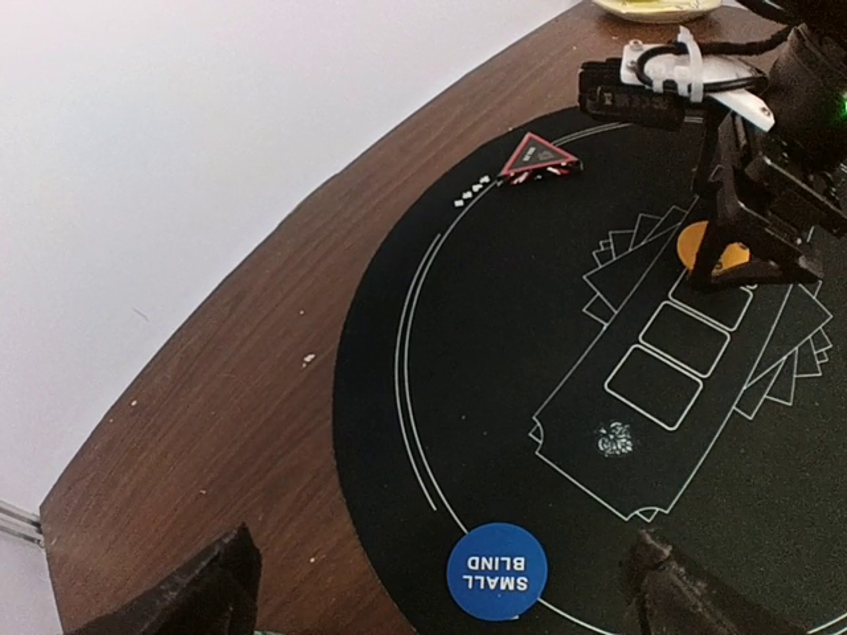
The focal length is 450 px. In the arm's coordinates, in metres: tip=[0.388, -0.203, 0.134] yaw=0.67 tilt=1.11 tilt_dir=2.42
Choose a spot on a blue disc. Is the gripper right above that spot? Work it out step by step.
Blue disc: pixel (498, 562)
Spot straight below the gripper: (524, 589)
Offset right in the image ≈ -0.012 m
Offset up in the image ≈ 0.014 m
Image right, in the arm's axes = (cos(yaw), sin(yaw)) = (cos(0.67), sin(0.67)) = (0.784, 0.621)
Image up, in the arm's axes = (-sin(yaw), cos(yaw)) = (-0.621, 0.784)
Move = offset right · image right + offset up · image up = -0.012 · (0.784, 0.621) + 0.014 · (-0.621, 0.784) = (-0.018, 0.004) m
New position = tip + move = (0.388, -0.203) + (-0.018, 0.004) = (0.370, -0.199) m
Length of the move = √((-0.018)² + 0.004²) = 0.018 m
Lined up (within 0.02 m)? 0.018 < 0.02, so yes
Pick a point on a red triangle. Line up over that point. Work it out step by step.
Red triangle: pixel (527, 159)
Spot straight below the gripper: (524, 589)
Offset right in the image ≈ 0.038 m
Offset up in the image ≈ 0.301 m
Image right, in the arm's axes = (cos(yaw), sin(yaw)) = (cos(0.67), sin(0.67)) = (0.784, 0.621)
Image up, in the arm's axes = (-sin(yaw), cos(yaw)) = (-0.621, 0.784)
Move = offset right · image right + offset up · image up = 0.038 · (0.784, 0.621) + 0.301 · (-0.621, 0.784) = (-0.157, 0.260) m
New position = tip + move = (0.388, -0.203) + (-0.157, 0.260) = (0.231, 0.057) m
Length of the move = √((-0.157)² + 0.260²) = 0.304 m
Lined up before moving (within 0.02 m)? 0.304 ≥ 0.02, so no
